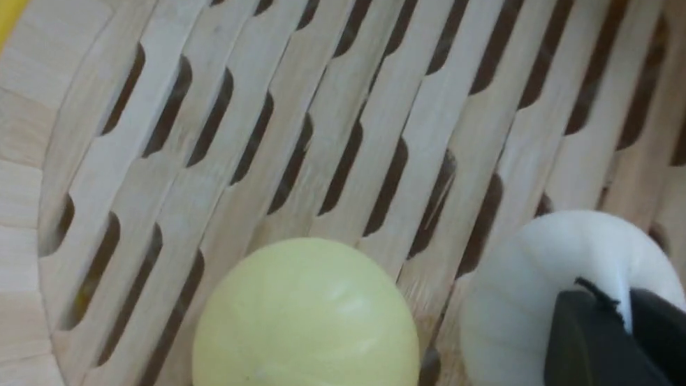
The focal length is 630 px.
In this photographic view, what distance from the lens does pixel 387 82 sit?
0.601 feet

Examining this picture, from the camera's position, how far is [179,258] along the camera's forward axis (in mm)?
179

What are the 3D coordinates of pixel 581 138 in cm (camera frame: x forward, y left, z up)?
(17.1, -6.5, 1.5)

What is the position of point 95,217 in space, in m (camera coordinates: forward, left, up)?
(0.184, 0.071, -0.007)

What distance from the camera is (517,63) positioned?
179mm

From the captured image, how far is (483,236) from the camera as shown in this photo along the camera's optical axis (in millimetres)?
169

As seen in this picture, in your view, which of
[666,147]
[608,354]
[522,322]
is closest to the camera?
[608,354]

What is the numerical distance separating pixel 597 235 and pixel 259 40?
11.4cm

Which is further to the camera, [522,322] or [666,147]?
[666,147]

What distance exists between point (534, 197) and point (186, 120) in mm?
102

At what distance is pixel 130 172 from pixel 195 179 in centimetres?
2.0

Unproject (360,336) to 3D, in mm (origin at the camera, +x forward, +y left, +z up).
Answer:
(136, -4, -31)

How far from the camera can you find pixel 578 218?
136 millimetres

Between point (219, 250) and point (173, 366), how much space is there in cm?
3.3

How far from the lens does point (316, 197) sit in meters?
0.18

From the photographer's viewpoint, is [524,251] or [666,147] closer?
[524,251]

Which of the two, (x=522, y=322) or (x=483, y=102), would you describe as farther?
(x=483, y=102)

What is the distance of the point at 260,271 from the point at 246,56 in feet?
0.25

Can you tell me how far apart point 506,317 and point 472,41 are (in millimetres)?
88

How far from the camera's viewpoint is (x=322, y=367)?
13.4 cm

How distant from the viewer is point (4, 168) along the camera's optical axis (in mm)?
165

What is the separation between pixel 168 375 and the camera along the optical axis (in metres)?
0.17

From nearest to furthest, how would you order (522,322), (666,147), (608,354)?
(608,354), (522,322), (666,147)
